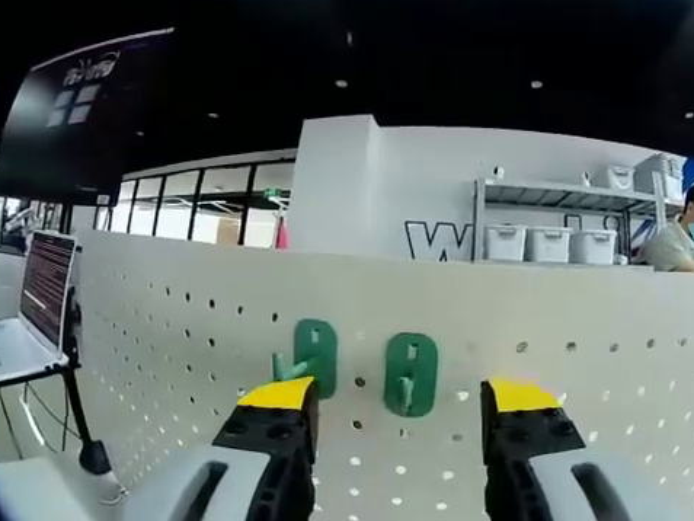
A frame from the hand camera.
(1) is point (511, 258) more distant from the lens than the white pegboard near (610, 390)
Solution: yes
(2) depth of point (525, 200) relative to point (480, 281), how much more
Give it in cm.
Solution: 200.4 cm
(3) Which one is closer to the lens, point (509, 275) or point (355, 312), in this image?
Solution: point (509, 275)
